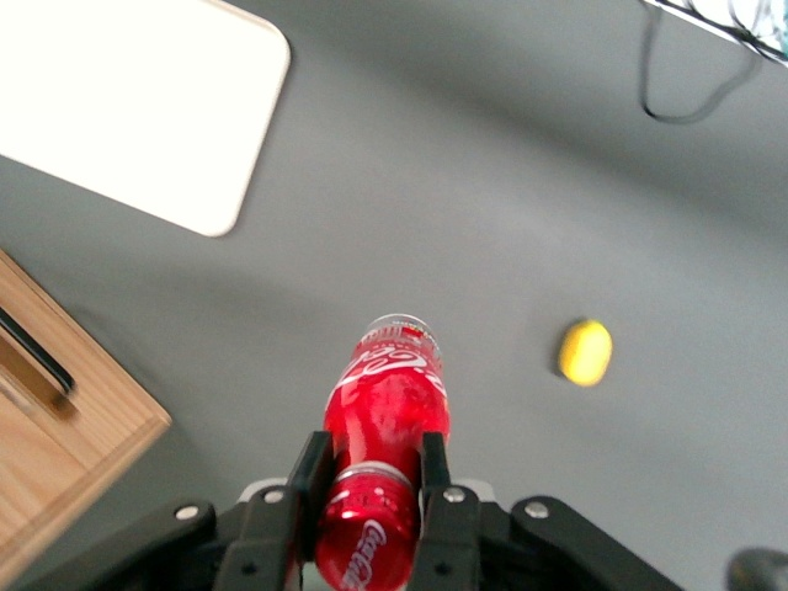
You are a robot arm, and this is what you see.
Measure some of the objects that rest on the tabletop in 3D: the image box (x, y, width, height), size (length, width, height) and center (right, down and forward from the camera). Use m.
- yellow oval object: [559, 320, 54, 67], [0.102, 0.059, 0.053], [0.254, 0.085, 0.636] m

